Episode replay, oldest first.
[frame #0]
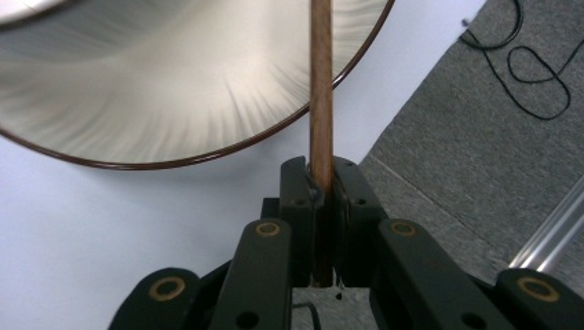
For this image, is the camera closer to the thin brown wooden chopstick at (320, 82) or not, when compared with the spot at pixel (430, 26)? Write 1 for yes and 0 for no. 1
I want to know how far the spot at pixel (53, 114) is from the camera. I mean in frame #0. approx. 0.107 m
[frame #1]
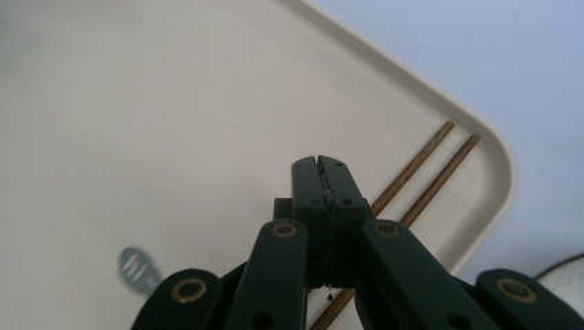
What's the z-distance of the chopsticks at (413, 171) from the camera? approx. 0.160 m
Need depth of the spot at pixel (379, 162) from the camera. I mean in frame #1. approx. 0.163 m
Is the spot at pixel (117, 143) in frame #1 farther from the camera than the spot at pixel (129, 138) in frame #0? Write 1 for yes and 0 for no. 1
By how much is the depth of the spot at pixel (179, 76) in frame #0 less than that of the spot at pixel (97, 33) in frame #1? 0.093 m
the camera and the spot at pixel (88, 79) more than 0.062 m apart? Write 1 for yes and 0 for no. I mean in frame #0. 1
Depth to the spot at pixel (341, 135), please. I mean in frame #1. approx. 0.170 m
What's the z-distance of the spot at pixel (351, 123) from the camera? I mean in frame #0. approx. 0.134 m
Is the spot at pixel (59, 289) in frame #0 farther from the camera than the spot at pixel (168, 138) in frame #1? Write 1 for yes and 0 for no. 0
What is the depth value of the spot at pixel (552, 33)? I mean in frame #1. approx. 0.176 m
